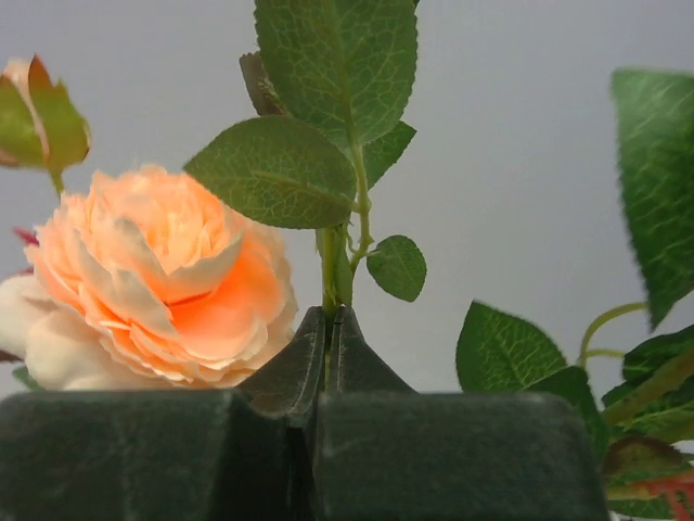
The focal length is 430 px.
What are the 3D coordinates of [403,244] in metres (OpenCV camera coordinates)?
(0.019, -0.006, 0.150)

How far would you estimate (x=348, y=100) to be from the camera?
10.4cm

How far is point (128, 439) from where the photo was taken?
3.2cm

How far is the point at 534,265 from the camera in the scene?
1.496 ft

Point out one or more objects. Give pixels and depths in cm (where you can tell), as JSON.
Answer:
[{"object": "peach rose", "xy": [164, 282]}, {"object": "green stem", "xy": [328, 262], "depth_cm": 13.1}]

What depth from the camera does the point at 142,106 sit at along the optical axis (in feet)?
1.458

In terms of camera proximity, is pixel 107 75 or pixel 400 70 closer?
pixel 400 70

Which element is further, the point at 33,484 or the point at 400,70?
the point at 400,70

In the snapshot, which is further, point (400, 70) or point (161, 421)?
point (400, 70)

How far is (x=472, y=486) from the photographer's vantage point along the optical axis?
0.029m

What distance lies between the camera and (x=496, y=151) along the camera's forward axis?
43.3cm

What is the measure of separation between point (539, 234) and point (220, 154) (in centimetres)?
41.4

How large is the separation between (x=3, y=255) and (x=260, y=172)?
20.55 inches

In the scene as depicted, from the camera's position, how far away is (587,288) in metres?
0.455

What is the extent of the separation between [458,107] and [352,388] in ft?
1.330

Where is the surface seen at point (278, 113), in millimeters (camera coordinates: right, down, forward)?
(-19, -39, 112)

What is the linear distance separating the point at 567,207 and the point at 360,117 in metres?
0.398

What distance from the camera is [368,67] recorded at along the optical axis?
102 mm
